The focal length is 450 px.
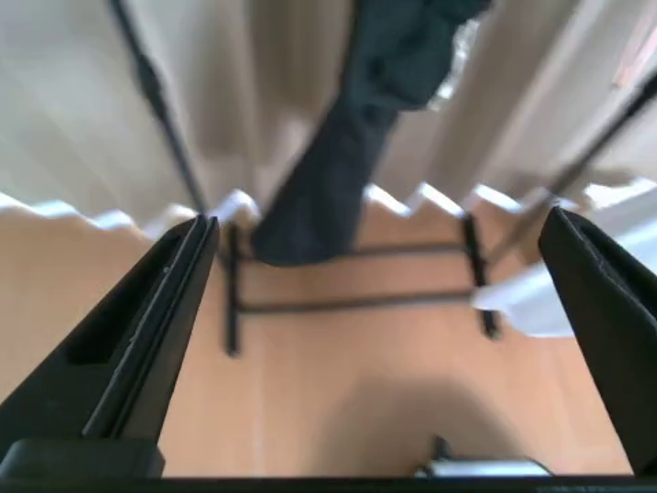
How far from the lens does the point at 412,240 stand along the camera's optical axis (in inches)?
56.48

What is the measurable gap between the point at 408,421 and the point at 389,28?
105.9 centimetres

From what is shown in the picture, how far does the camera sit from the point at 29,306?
4.265 feet

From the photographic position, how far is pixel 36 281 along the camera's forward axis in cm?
133.2

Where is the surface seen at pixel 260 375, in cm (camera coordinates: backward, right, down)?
(-123.5, -18.6, 35.6)

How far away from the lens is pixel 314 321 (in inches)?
51.41

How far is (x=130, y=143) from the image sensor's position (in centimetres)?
112.6

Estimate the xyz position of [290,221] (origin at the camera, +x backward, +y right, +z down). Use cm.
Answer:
(-56.5, -4.7, -3.2)

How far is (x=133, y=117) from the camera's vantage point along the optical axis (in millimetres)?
1042

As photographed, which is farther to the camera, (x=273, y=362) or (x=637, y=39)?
(x=273, y=362)

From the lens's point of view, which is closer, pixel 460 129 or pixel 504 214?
pixel 460 129

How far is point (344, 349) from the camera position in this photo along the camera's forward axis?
1.274m

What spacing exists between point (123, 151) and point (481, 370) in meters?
1.138

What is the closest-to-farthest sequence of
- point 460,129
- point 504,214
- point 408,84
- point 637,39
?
point 408,84
point 637,39
point 460,129
point 504,214

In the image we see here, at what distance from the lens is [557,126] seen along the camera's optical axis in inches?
46.18

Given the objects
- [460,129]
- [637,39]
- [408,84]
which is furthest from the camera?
[460,129]

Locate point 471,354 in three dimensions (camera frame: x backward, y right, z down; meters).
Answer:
(-1.288, 0.417, 0.314)

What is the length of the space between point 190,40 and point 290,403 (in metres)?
0.901

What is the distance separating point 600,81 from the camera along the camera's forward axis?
101.5 centimetres

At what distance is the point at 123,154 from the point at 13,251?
53.1cm

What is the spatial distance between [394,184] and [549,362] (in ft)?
2.297

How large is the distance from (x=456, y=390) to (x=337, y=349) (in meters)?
0.353
